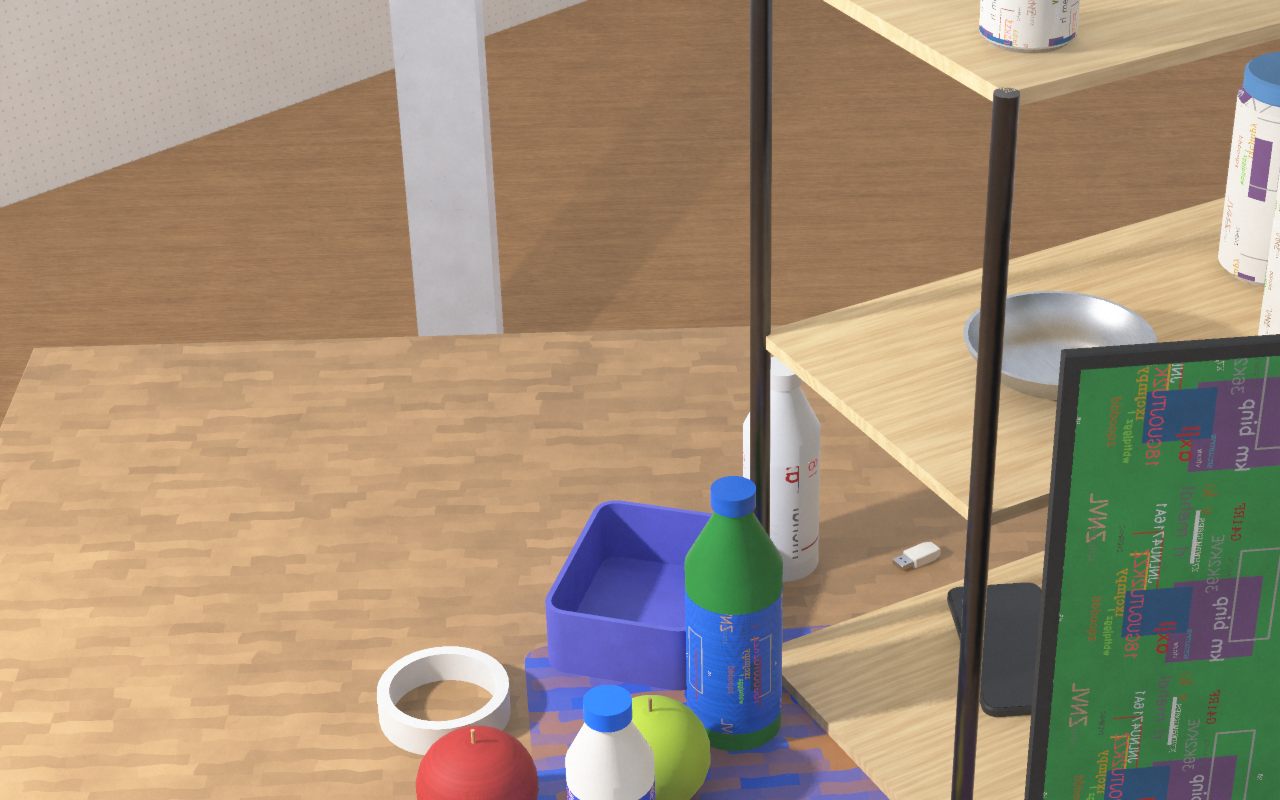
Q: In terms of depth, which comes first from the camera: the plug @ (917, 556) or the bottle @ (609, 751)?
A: bottle
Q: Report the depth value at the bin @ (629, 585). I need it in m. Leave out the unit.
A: 1.73
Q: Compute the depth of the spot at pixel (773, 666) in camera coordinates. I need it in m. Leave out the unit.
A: 1.55
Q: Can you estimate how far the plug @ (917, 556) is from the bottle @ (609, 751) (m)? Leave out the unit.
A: 0.44
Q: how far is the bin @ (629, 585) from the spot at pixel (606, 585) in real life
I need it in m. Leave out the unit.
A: 0.02
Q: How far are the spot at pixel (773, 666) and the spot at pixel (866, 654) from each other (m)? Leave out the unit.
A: 0.12
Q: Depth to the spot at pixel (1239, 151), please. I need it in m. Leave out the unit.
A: 1.51
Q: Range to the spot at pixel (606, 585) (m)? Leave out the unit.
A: 1.74
